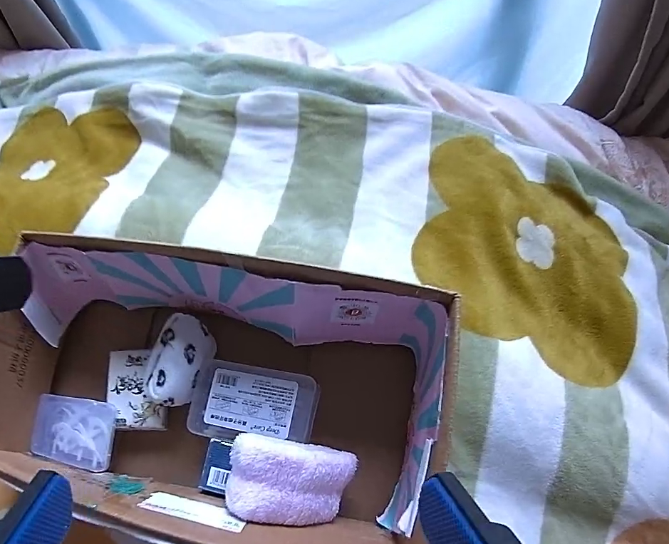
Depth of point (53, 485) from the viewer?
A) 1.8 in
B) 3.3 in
B
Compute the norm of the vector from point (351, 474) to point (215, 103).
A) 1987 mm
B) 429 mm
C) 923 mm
B
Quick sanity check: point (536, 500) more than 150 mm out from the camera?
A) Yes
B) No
A
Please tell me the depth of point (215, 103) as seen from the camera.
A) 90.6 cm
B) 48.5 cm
B
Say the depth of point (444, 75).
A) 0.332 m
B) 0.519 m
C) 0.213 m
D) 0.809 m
D
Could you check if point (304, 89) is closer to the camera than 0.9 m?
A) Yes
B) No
A
